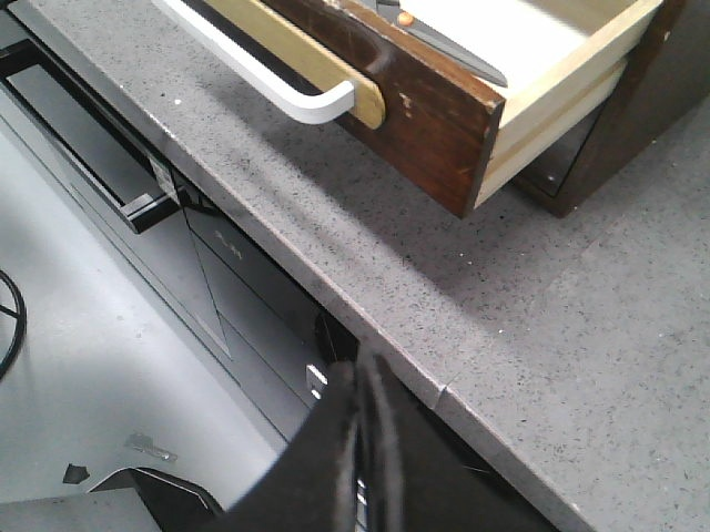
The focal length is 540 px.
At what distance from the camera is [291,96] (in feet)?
0.91

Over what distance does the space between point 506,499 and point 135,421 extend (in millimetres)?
1037

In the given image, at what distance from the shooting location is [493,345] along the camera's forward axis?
36.0cm

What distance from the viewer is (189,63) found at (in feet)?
1.67

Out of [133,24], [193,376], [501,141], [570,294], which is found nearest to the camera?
[501,141]

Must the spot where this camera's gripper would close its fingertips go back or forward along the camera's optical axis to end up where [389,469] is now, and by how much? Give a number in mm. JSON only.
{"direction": "back", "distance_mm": 43}

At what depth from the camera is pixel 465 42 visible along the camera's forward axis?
1.192 feet

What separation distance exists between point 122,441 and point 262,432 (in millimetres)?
295

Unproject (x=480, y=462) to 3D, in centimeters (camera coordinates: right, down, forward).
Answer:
(8.6, 14.0, 36.8)

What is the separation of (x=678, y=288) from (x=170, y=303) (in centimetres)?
111.5

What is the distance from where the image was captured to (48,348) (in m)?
1.29

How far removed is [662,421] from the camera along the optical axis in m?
0.34

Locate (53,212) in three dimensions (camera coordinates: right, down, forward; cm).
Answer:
(-81.9, -11.2, 151.6)

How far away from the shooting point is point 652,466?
320 mm

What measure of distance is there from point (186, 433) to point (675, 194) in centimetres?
106.5

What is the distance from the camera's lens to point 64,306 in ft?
4.46

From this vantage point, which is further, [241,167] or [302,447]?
[241,167]

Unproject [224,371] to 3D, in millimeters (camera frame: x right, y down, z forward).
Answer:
(-291, 273, 1256)

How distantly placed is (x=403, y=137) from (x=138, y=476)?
1059 millimetres

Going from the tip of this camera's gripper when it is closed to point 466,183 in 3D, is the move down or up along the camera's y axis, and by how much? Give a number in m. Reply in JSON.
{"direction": "up", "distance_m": 0.065}

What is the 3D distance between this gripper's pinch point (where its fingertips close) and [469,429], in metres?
0.25

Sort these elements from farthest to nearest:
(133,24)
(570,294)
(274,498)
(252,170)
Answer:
(133,24)
(252,170)
(570,294)
(274,498)

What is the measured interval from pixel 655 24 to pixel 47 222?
1560 mm

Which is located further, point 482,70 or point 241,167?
point 241,167

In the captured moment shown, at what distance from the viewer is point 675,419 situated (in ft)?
1.11

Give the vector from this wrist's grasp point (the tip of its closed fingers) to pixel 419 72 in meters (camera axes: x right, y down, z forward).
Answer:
(0.027, -0.111, 0.123)

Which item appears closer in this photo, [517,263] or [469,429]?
[469,429]
